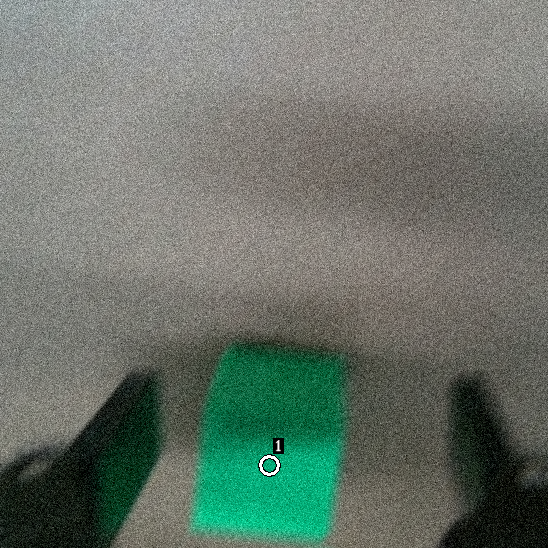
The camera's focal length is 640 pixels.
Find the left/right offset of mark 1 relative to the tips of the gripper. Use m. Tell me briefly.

0.007 metres to the left, approximately.

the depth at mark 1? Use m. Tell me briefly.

The camera is 0.146 metres from mark 1.

